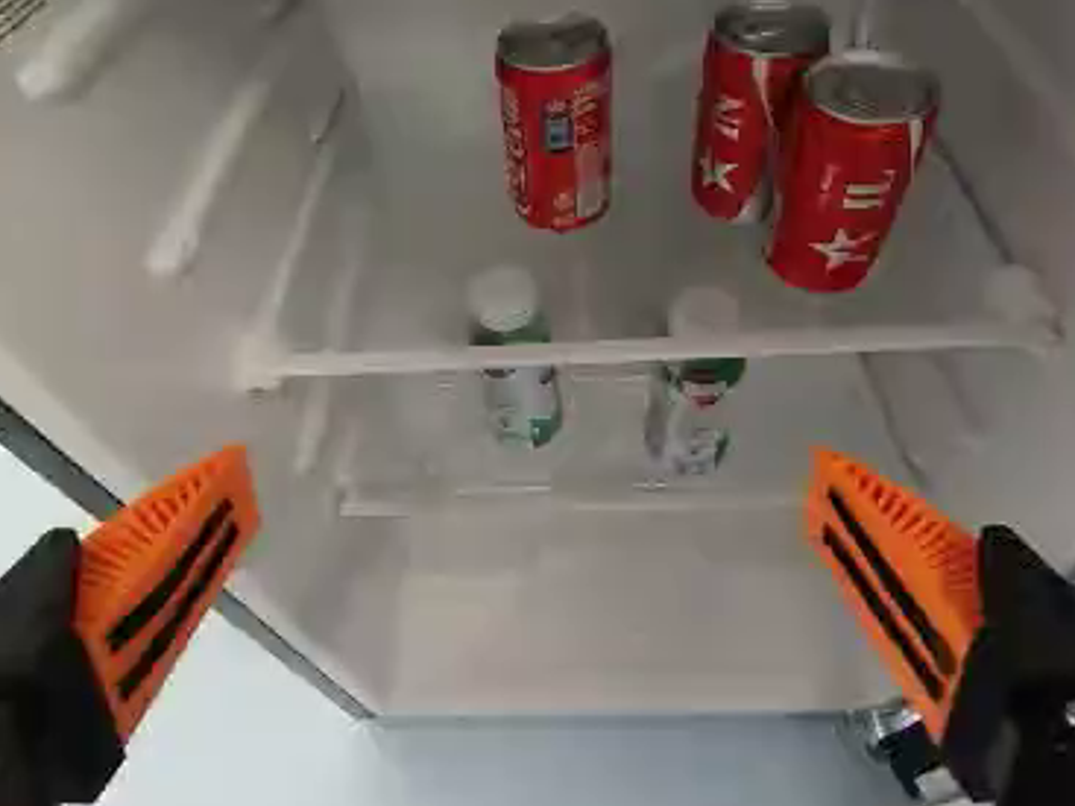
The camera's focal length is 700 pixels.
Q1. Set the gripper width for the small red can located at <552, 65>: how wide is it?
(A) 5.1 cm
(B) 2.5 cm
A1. (A) 5.1 cm

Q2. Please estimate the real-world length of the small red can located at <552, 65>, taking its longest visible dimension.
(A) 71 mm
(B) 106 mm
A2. (B) 106 mm

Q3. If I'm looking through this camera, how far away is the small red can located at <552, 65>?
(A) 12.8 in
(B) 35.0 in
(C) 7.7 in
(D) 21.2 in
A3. (A) 12.8 in

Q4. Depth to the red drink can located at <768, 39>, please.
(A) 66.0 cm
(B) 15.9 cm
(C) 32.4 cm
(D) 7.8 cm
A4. (C) 32.4 cm

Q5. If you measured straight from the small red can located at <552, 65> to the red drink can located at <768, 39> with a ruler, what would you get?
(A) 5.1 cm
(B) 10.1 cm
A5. (B) 10.1 cm

